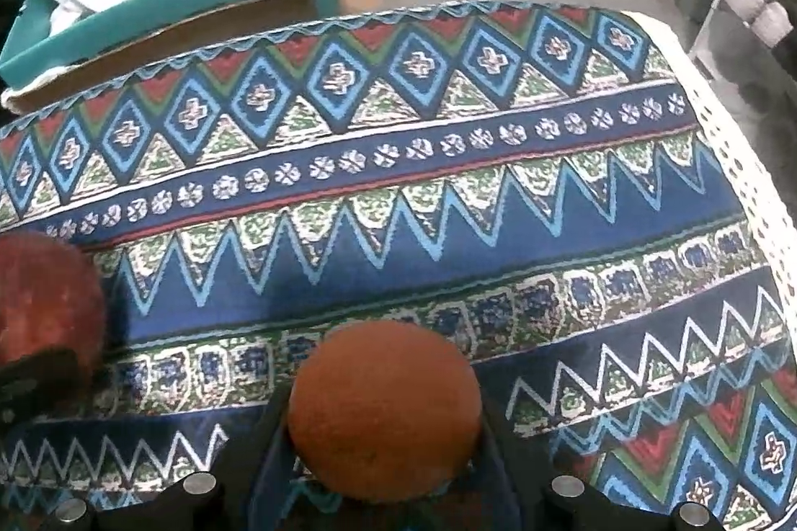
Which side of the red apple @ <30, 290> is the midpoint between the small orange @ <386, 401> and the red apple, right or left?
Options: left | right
right
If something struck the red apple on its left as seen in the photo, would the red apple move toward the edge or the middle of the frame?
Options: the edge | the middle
the middle
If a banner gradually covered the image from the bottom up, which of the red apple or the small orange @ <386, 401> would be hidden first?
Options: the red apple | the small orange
the small orange
